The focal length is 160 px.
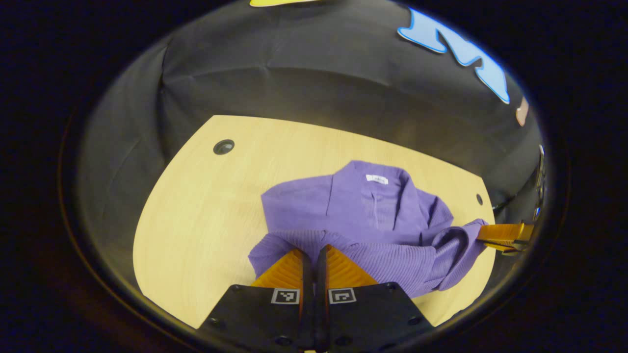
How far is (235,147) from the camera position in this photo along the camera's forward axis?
34.9 cm

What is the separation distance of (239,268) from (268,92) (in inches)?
19.40

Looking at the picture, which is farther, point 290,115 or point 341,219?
point 290,115

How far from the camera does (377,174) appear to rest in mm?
335

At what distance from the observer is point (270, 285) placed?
2.83 inches

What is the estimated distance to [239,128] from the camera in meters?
0.400

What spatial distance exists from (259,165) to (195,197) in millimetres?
164

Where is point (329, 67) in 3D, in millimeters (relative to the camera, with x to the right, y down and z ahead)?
(38, -301, 280)

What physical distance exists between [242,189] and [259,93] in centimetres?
33.8

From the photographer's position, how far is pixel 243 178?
29.7cm

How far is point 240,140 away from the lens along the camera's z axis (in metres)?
0.369

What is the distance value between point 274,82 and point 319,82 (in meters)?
0.133

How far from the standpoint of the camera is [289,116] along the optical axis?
435mm

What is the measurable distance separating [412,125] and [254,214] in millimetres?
468

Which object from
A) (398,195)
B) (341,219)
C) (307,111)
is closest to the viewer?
(341,219)

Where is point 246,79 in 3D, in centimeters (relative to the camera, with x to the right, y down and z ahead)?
(-20.6, -34.3, 34.9)

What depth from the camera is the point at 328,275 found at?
0.086 meters

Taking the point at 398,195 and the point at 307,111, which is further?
the point at 307,111

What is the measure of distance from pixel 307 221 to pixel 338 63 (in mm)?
392

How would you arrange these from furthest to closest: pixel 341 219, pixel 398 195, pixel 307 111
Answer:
pixel 307 111 > pixel 398 195 > pixel 341 219

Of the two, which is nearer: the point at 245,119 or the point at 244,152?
the point at 244,152

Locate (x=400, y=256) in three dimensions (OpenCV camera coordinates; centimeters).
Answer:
(9.5, 9.8, 13.1)

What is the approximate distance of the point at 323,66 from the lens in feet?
0.920
